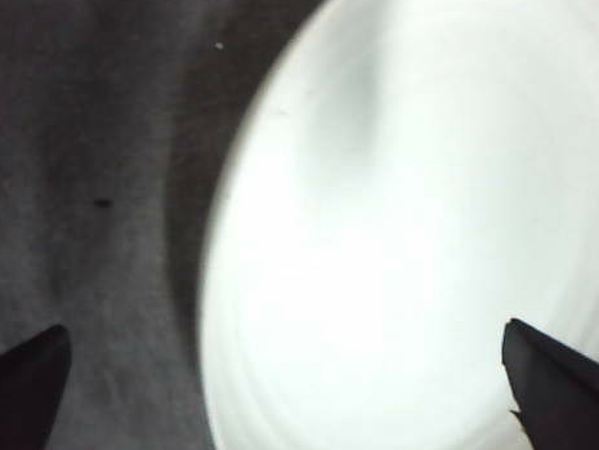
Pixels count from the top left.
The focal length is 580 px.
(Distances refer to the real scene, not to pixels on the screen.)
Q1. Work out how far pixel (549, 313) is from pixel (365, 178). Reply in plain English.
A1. About 0.113 metres.

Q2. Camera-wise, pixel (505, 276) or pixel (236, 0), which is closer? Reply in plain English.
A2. Pixel (236, 0).

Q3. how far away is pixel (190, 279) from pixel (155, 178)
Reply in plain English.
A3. They're about 0.029 metres apart.

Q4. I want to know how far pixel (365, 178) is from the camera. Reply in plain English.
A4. Approximately 0.178 metres.

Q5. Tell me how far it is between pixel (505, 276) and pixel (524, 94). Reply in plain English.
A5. roughly 0.067 metres

